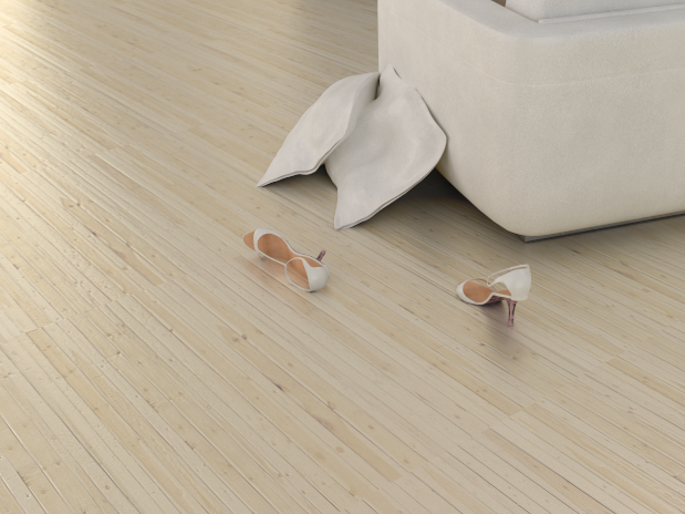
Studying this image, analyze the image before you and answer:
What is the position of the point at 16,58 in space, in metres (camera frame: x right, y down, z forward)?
(-1.38, -0.84, 4.14)

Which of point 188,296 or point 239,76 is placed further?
point 239,76

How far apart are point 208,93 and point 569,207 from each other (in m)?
1.73

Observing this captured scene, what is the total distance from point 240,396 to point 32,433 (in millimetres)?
400

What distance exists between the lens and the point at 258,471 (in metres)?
1.80

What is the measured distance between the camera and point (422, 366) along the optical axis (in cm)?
206

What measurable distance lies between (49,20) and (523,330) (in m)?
3.36

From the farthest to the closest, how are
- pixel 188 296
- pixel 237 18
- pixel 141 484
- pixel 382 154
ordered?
pixel 237 18 → pixel 382 154 → pixel 188 296 → pixel 141 484

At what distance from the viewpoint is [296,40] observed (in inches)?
168

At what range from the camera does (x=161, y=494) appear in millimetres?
1751

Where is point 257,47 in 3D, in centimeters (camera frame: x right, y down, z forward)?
(-37, -90, 419)

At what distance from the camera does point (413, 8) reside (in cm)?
266

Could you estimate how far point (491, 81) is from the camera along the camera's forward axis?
2.28m

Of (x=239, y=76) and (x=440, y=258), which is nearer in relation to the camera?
(x=440, y=258)

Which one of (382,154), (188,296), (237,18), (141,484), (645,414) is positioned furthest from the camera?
(237,18)

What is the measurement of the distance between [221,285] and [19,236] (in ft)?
2.12

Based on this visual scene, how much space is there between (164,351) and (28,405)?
0.98 feet

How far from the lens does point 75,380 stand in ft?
6.77

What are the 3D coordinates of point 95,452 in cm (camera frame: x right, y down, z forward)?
(-46, 36, 186)

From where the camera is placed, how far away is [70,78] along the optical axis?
12.7 feet

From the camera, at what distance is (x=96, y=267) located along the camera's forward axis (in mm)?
2489

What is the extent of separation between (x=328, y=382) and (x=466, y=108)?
0.82 meters

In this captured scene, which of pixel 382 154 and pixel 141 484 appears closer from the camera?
pixel 141 484
